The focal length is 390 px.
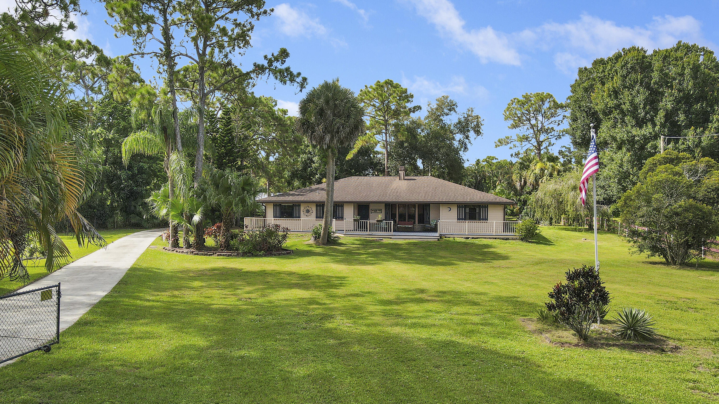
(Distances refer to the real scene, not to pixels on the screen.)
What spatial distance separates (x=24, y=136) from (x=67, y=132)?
1.15m

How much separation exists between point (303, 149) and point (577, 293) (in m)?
39.1

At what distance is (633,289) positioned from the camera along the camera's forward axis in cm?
1266

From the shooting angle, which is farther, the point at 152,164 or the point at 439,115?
the point at 439,115

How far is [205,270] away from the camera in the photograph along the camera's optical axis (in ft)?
49.1

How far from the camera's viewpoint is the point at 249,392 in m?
5.28

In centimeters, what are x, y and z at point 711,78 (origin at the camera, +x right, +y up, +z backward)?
(2933, 1027, -3253)

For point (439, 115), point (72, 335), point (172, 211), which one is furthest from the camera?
point (439, 115)

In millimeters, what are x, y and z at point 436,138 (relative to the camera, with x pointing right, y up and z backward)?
(9402, 7720, -47625)

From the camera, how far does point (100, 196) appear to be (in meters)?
34.8

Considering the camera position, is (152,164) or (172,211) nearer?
(172,211)

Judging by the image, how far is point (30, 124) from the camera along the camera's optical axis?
16.6 ft

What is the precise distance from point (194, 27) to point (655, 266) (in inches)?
1032

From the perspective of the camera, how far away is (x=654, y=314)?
9.48 m

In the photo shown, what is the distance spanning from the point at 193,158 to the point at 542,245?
2523 centimetres

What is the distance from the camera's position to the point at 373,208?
102ft

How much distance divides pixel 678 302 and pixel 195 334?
1250 centimetres

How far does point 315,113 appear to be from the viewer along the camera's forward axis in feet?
75.1

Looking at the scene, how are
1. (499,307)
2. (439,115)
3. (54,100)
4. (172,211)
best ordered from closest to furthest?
1. (54,100)
2. (499,307)
3. (172,211)
4. (439,115)

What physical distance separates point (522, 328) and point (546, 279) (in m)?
6.68

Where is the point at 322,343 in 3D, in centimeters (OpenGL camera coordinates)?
(-68, -260, -718)

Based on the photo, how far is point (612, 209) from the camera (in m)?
33.5
